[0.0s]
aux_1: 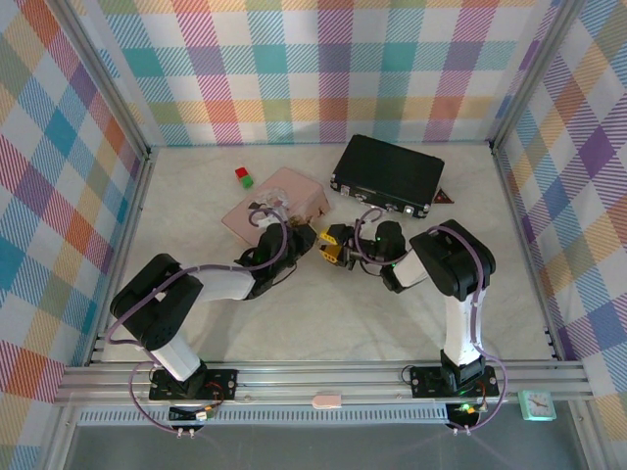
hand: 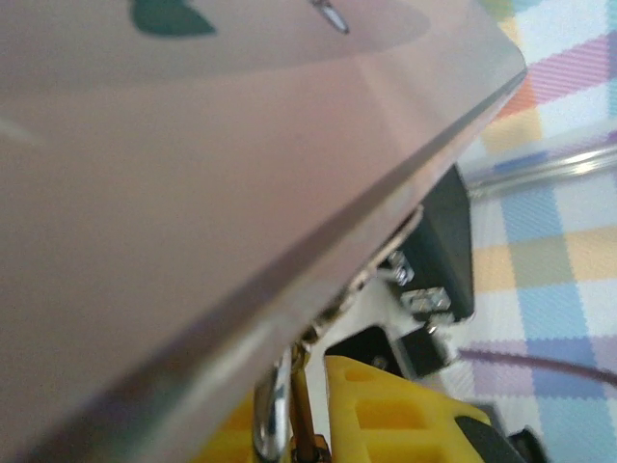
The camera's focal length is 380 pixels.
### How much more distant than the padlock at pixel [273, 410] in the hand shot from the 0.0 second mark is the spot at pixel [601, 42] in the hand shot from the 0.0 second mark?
approx. 40.7cm

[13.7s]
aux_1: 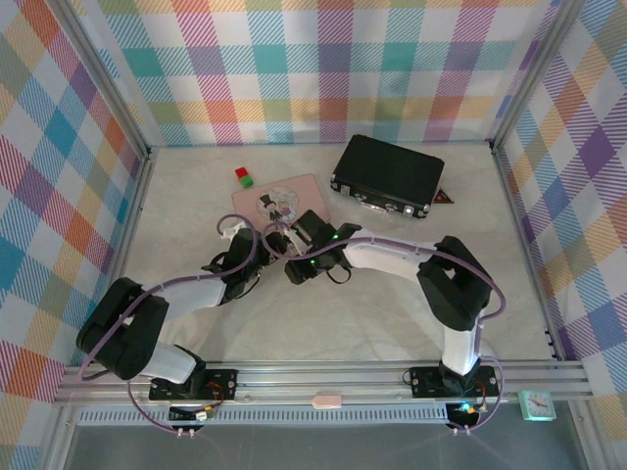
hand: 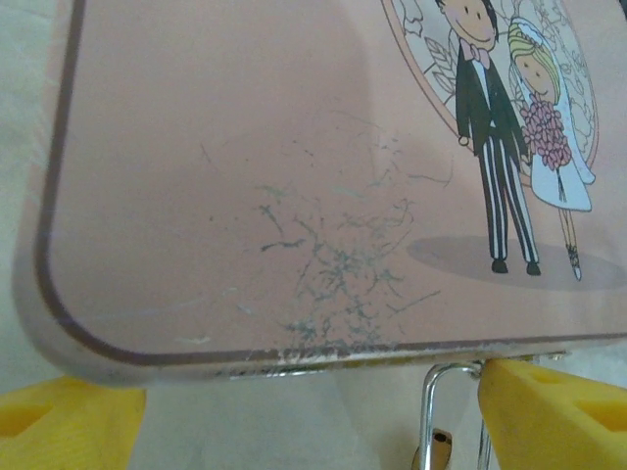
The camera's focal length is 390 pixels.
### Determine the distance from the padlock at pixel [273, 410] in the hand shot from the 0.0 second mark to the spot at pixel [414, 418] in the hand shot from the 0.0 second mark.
approx. 2.6cm

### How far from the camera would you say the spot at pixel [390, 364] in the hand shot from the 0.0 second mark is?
approx. 18.9cm

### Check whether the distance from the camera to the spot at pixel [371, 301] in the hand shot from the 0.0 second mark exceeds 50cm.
no

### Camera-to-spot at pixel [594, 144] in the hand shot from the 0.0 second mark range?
approx. 64.0cm

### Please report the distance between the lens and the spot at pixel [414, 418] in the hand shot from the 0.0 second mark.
approx. 6.8cm

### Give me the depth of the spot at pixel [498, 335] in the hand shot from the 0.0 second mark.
approx. 65.1cm

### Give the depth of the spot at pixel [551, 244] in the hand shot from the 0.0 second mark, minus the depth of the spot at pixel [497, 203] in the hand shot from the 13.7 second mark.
56.0cm

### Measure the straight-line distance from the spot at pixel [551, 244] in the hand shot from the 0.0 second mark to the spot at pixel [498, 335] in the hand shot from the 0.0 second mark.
approx. 18.4cm

